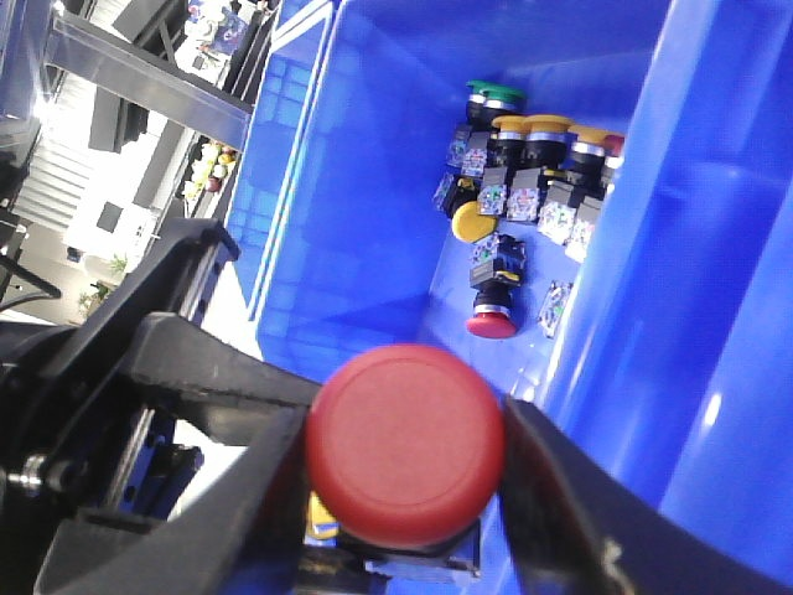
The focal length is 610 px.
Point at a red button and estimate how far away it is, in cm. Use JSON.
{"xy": [405, 428], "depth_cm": 10.4}
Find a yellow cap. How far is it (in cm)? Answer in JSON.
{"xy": [472, 226], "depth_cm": 50.5}
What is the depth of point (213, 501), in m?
0.082
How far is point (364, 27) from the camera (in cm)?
51.3
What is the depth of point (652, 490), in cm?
17.9
